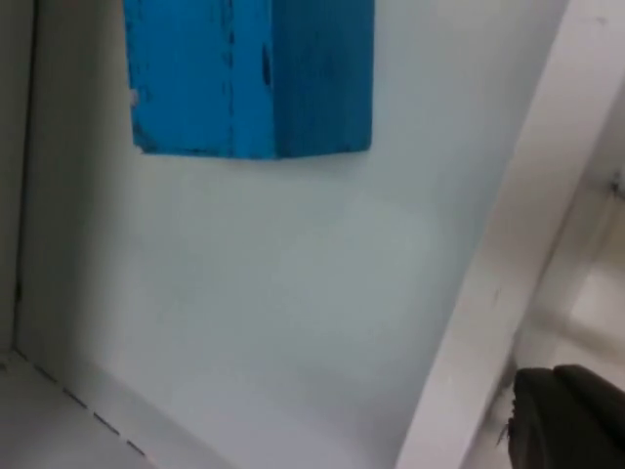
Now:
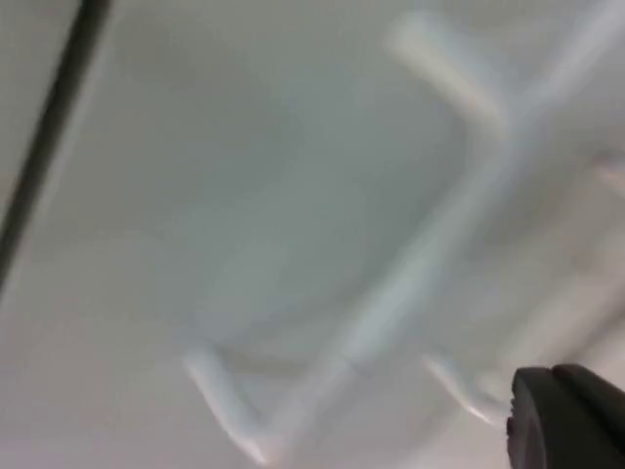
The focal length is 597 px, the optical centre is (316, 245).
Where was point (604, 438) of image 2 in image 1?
on the gripper
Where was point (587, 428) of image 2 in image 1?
on the gripper
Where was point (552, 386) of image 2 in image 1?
on the gripper
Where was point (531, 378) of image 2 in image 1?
on the gripper
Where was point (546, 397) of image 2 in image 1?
on the gripper
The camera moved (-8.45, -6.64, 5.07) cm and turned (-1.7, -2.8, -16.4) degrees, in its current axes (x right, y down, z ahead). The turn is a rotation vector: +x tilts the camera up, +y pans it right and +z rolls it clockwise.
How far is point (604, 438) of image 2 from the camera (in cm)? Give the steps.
In image 1: it moves with the camera, so can't triangulate
Depth by eye ≈ 8.9 cm
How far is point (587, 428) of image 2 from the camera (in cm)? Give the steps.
In image 1: it moves with the camera, so can't triangulate
Depth by eye ≈ 9.2 cm
